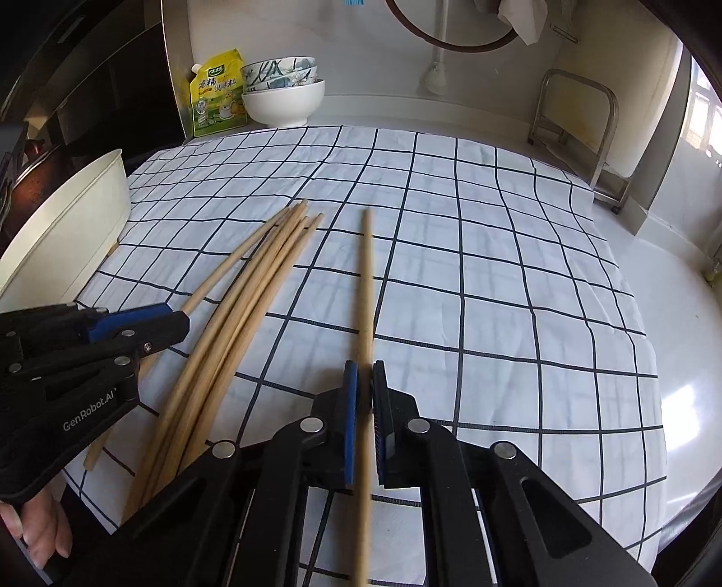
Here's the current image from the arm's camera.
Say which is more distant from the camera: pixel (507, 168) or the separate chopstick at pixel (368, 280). pixel (507, 168)
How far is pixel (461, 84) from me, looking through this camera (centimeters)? 33.9 cm
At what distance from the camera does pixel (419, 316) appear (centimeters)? 14.9 cm
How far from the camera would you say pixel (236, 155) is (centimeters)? 29.4 cm
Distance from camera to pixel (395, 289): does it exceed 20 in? no
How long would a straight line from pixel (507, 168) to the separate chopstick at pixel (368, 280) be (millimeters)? 227 mm
